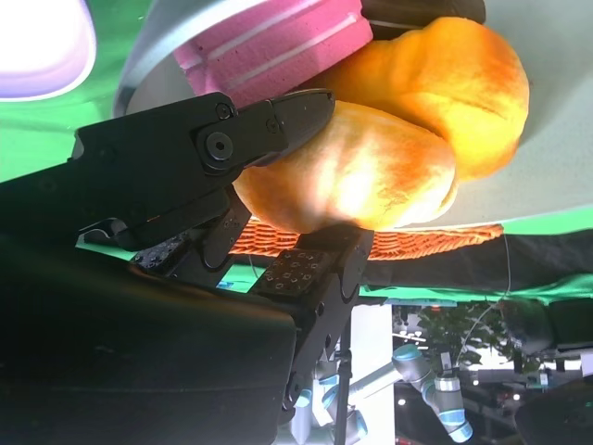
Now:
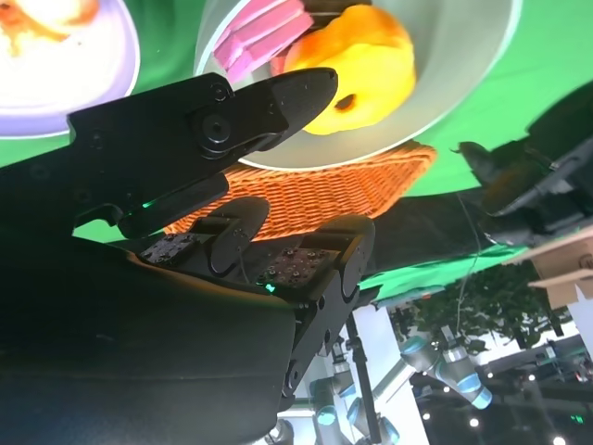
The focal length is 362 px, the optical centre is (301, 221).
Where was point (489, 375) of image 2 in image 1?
[475, 383]
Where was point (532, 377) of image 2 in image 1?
[517, 397]
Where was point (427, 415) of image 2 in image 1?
[402, 401]
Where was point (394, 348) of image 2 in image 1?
[387, 345]
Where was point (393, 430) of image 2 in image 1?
[363, 425]
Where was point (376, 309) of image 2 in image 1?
[380, 305]
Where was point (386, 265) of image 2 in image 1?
[402, 281]
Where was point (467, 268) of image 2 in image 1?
[488, 299]
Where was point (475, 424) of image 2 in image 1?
hidden
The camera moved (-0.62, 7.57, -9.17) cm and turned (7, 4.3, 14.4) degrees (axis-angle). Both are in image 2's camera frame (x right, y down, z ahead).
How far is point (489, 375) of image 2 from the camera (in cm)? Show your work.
Same point in image 1: (475, 383)
Lens distortion: small
Corrected for the turn = (475, 383) rotated by (-7, -4.3, -14.4) degrees = (492, 384)
Parallax in y = 384 − 375 = 9 px, too small to triangulate
Depth ≈ 475.0 cm
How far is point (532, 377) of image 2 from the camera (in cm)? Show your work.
Same point in image 1: (517, 397)
Lens distortion: small
Corrected for the turn = (517, 397) rotated by (-7, -4.3, -14.4) degrees = (535, 386)
Parallax in y = 386 − 377 = 9 px, too small to triangulate
Depth ≈ 452.8 cm
